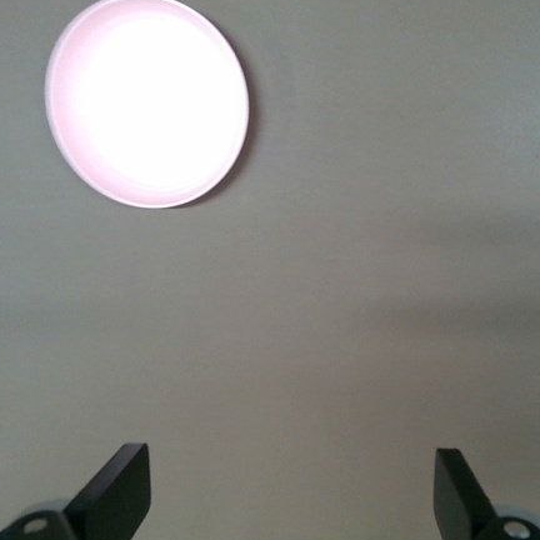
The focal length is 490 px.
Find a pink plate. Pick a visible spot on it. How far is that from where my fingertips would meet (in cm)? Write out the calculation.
Where the fingertips would meet: at (293, 476), depth ≈ 16.4 cm
Pink plate: at (146, 90), depth ≈ 48.3 cm
Ahead = object depth − fingertip depth = 48.3 − 16.4 = 31.9 cm
Right of the fingertips ≈ -16.7 cm
Down from the fingertips ≈ -26.5 cm
Distance = √(ahead² + right² + down²) = √(31.9² + (-16.7)² + (-26.5)²) = 44.7 cm
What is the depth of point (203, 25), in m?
0.454
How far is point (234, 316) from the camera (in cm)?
54.5
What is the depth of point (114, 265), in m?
0.536
